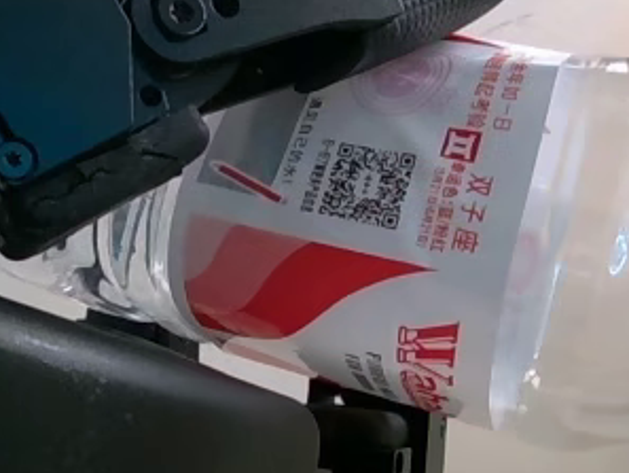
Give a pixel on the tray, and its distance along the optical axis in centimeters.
I can't tell, because I don't see any tray.
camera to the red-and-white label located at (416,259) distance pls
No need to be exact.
Roughly 10 cm.
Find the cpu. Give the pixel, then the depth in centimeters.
I'd need a view that shows the cpu, and this one doesn't.
